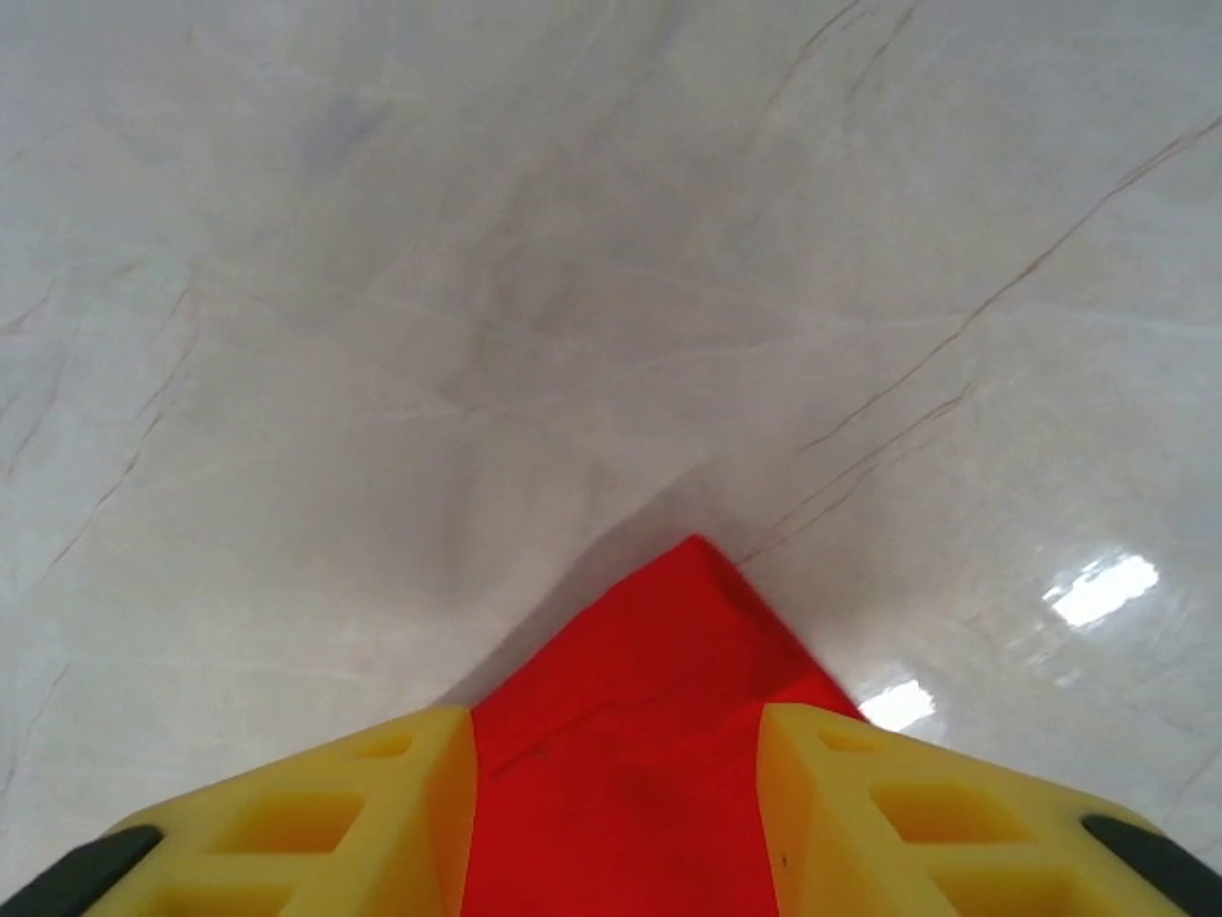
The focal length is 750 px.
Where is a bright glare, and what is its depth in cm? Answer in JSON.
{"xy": [1104, 583], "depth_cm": 9.8}
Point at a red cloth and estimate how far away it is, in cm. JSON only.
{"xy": [617, 746], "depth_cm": 10.7}
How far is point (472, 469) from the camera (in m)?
0.103
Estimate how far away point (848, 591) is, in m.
0.102
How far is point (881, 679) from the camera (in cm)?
10.6
